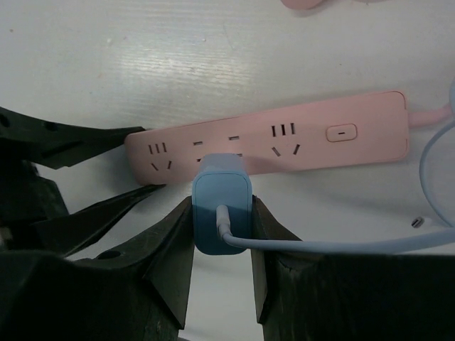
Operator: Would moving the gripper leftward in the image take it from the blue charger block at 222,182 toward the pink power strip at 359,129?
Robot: no
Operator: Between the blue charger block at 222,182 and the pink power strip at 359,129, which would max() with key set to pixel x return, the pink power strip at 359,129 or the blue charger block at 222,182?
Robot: the pink power strip
